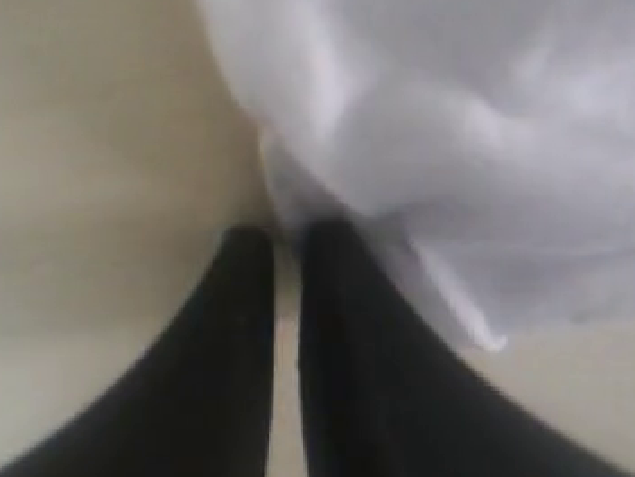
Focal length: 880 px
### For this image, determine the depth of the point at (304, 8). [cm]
10.3 centimetres

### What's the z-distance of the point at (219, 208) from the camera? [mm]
121 millimetres

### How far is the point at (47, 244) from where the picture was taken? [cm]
11.8 centimetres

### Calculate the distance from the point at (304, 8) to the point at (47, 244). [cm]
4.7 centimetres

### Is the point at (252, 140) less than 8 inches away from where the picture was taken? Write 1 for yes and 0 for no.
1

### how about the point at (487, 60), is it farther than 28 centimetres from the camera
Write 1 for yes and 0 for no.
0

